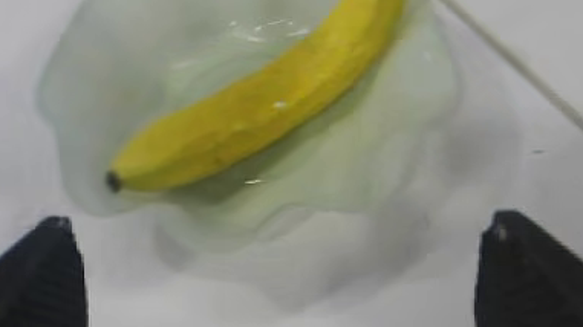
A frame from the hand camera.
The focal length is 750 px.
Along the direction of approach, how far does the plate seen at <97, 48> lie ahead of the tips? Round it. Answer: 12 in along the approach axis.
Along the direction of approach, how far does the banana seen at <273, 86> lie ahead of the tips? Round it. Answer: 11 in along the approach axis.
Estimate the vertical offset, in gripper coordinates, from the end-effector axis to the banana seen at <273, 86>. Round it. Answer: You'd move 4 in down.
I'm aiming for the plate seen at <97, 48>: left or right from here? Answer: Easy: left.
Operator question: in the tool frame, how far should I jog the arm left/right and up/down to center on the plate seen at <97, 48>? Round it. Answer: Shift 4 in left and 4 in down.
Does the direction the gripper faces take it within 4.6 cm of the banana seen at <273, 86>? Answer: No.
